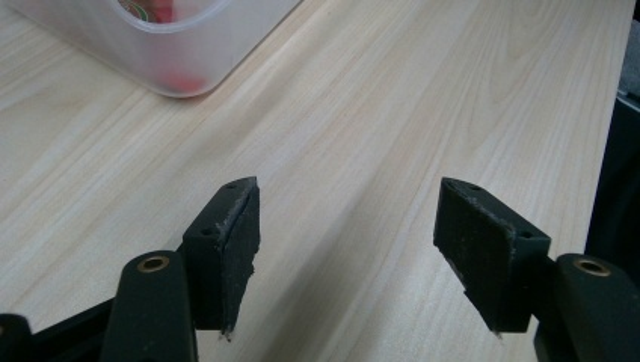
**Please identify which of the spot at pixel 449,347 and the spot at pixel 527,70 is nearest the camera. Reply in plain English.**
the spot at pixel 449,347

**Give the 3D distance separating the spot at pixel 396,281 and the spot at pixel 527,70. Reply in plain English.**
Roughly 6.5 inches.

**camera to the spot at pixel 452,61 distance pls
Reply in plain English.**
Depth: 7.9 inches.

